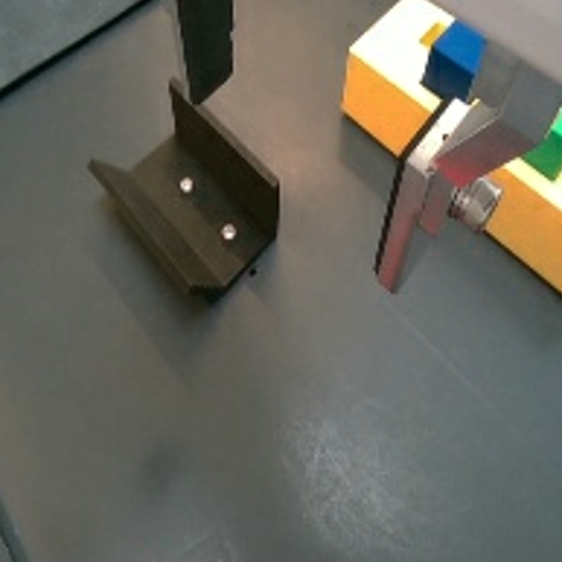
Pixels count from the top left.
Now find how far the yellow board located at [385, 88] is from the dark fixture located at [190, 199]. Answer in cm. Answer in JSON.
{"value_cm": 17.2}
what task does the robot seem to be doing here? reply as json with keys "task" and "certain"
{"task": "possibly picking up or placing a block, using the holder or board on the table", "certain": false}
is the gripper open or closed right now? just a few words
it looks open
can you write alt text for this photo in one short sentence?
a robot gripper hovers over a dark grey table with a black bracket and a yellow board holding colored blocks.
